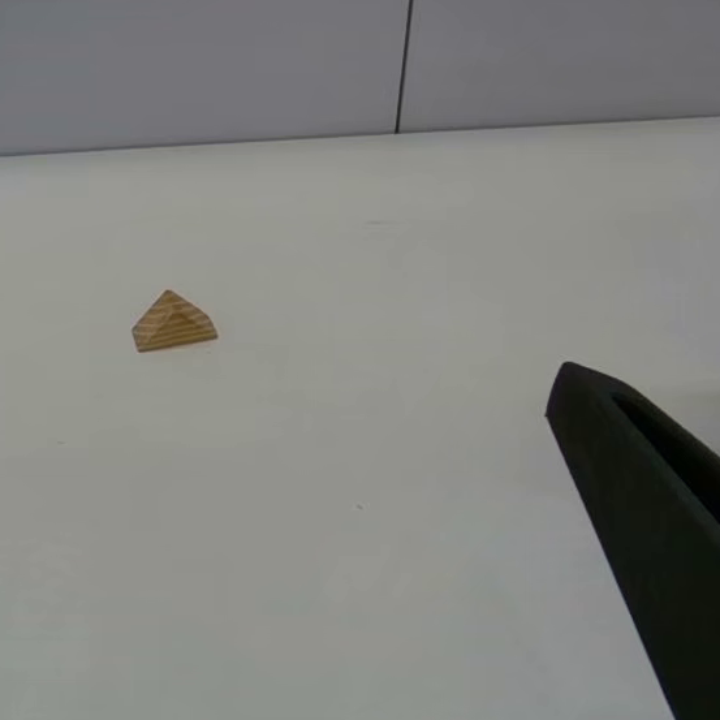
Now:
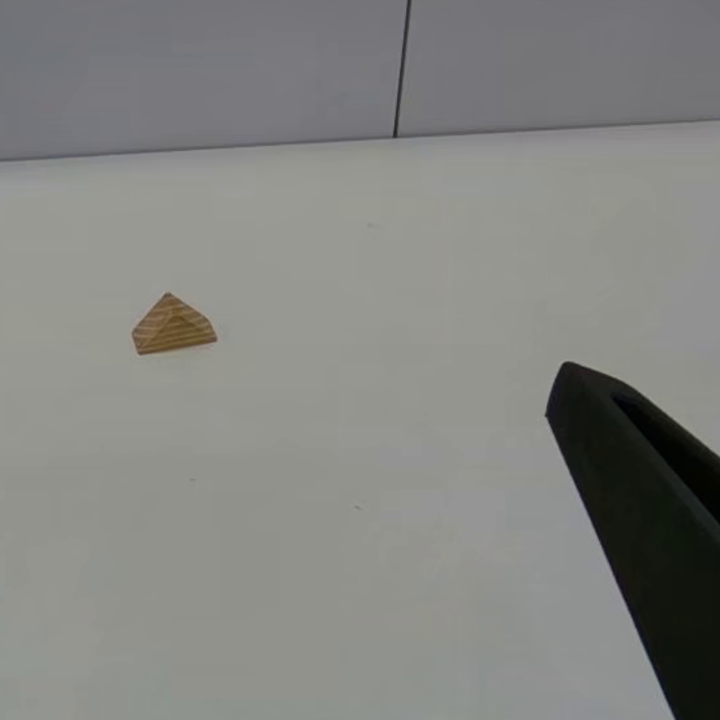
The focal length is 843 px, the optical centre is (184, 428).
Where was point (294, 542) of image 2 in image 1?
[296, 542]
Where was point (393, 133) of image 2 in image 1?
[396, 128]
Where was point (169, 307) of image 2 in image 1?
[170, 305]
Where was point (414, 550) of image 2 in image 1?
[416, 550]
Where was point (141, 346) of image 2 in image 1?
[141, 344]
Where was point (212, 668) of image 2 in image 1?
[213, 669]
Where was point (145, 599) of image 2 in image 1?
[145, 599]
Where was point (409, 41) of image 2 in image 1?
[411, 36]
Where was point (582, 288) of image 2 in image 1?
[585, 286]
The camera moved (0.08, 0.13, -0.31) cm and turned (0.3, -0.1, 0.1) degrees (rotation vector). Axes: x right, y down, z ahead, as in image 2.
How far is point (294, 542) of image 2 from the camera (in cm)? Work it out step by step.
In image 1: (296, 542)
Lens distortion: small
Corrected for the turn = (296, 542) rotated by (-0.3, 0.1, -0.1) degrees = (298, 546)
Parallax in x = 298 − 294 = 4 px, too small to triangulate
Depth by eye ≈ 38.4 cm
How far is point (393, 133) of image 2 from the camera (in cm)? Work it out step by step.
In image 1: (396, 128)
Lens distortion: small
Corrected for the turn = (396, 128) rotated by (-0.3, 0.1, -0.1) degrees = (397, 132)
Parallax in x = 397 − 393 = 4 px, too small to triangulate
Depth by eye ≈ 71.2 cm
